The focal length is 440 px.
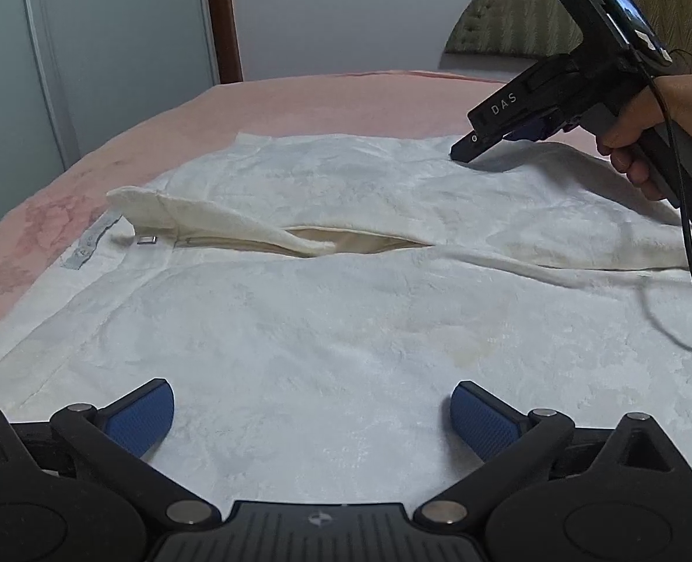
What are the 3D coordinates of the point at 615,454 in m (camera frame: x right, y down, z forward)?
(0.055, 0.034, 0.070)

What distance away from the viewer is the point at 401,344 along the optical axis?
15.4cm

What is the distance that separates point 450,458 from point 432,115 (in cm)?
39.4

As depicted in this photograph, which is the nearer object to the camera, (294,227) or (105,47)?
(294,227)

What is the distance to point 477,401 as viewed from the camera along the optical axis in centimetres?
11.2

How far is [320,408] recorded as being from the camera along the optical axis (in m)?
0.133

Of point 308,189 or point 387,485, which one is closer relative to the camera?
point 387,485

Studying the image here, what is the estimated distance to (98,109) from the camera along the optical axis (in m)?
0.767

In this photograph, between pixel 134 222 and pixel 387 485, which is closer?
pixel 387 485

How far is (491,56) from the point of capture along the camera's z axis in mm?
1191

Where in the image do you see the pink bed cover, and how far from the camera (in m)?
(8, 224), 0.258 m

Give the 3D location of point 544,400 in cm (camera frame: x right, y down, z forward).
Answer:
(6.6, 3.9, 13.0)

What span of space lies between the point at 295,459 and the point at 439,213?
140mm

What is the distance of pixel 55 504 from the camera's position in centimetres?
5.0

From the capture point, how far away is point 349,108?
1.520 feet

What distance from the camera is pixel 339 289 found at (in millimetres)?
180

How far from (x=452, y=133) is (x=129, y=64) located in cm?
83.7

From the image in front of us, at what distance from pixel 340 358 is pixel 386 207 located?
93 millimetres
